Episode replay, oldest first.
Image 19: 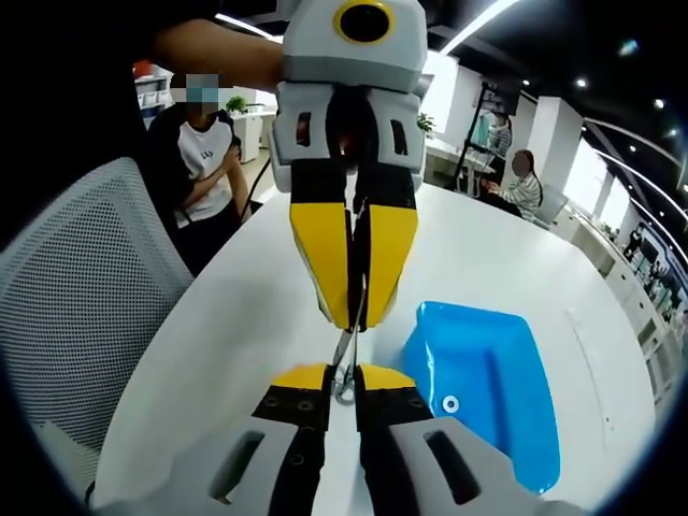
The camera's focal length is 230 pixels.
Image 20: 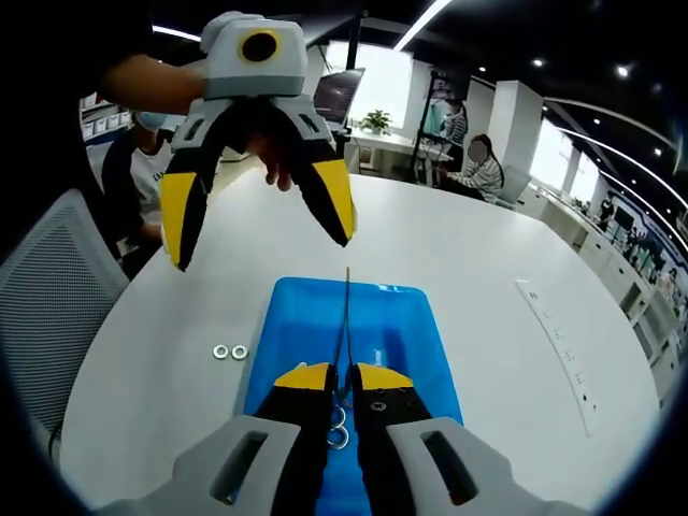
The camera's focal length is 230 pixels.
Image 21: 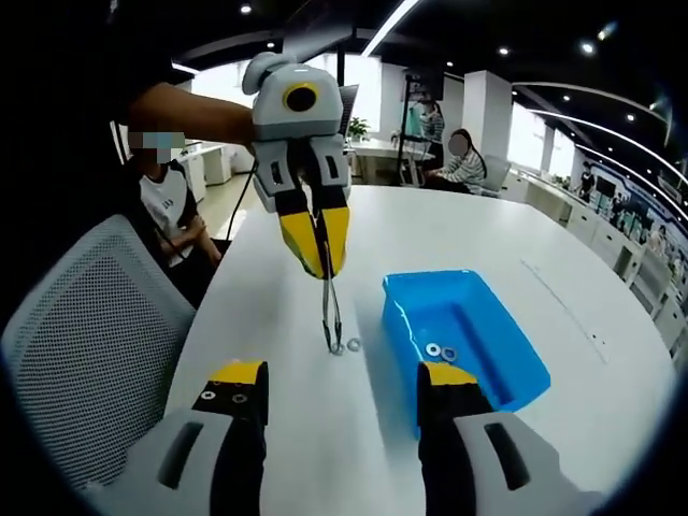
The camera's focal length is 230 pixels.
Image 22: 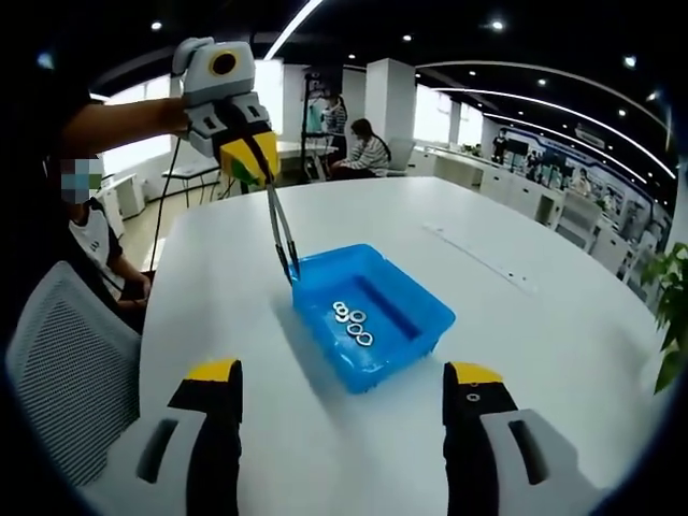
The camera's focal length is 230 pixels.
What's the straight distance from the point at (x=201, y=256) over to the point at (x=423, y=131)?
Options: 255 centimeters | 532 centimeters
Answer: 532 centimeters
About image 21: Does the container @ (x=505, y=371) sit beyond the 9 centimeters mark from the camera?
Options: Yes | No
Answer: Yes
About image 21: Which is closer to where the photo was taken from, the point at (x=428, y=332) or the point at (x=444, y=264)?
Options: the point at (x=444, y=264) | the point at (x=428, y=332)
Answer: the point at (x=428, y=332)
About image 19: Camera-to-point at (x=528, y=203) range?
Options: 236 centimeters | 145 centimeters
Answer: 145 centimeters
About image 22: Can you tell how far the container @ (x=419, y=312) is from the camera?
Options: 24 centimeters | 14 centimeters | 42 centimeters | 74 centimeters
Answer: 24 centimeters
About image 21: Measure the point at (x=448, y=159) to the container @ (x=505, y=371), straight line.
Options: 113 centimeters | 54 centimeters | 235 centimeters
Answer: 235 centimeters
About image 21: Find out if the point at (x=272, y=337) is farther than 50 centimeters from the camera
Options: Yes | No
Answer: No
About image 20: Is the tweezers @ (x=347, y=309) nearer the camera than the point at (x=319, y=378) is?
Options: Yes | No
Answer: No
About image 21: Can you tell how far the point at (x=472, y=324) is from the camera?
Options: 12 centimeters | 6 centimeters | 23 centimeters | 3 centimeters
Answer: 23 centimeters
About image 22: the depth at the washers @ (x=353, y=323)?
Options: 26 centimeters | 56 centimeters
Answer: 26 centimeters
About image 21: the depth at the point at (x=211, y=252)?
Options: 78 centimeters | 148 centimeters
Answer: 78 centimeters
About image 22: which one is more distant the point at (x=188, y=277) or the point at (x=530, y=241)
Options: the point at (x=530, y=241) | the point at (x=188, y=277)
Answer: the point at (x=530, y=241)
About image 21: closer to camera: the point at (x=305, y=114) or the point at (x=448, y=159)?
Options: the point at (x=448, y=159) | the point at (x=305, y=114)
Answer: the point at (x=305, y=114)
